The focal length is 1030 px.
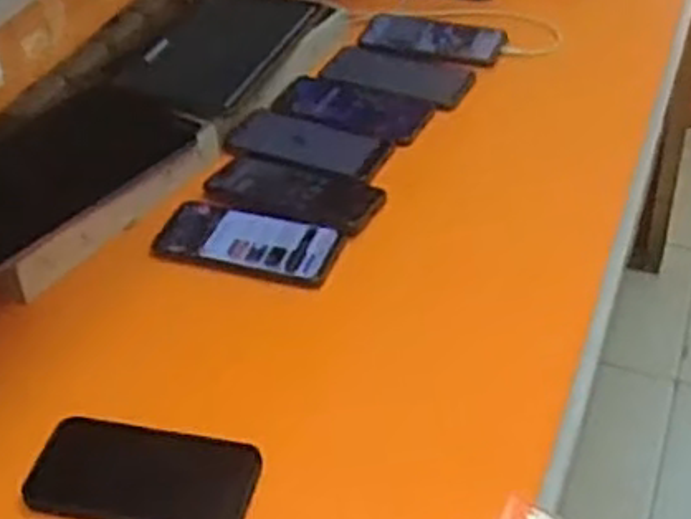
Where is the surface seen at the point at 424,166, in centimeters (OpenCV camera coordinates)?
(8.0, -9.6, 104.9)

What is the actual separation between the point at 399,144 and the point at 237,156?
172 millimetres

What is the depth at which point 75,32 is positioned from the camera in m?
0.682

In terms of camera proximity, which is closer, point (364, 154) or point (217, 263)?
point (217, 263)

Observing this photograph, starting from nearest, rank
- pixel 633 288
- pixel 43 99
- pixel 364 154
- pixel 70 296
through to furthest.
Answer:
pixel 70 296 → pixel 364 154 → pixel 43 99 → pixel 633 288

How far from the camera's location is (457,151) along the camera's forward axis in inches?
41.83

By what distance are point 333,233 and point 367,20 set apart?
1.338 feet

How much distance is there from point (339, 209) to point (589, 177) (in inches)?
9.63

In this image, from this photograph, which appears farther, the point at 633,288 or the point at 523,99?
the point at 633,288

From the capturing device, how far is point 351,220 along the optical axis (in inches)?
39.16

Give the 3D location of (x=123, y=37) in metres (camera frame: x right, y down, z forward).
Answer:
(-0.273, -0.273, 1.250)

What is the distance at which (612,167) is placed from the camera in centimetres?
100.9

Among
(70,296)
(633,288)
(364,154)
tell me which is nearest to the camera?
(70,296)

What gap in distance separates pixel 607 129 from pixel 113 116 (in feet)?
1.881

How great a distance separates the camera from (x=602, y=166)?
1012 millimetres

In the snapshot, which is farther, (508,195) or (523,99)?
(523,99)

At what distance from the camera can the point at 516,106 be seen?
1120 millimetres

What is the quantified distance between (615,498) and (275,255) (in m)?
0.953

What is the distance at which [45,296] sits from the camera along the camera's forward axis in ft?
3.077

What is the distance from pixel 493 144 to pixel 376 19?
1.028 ft

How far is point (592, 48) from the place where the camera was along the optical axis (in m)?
1.208

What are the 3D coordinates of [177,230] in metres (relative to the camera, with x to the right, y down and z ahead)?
(-0.163, -0.028, 0.996)

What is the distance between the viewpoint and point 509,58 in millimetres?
1214
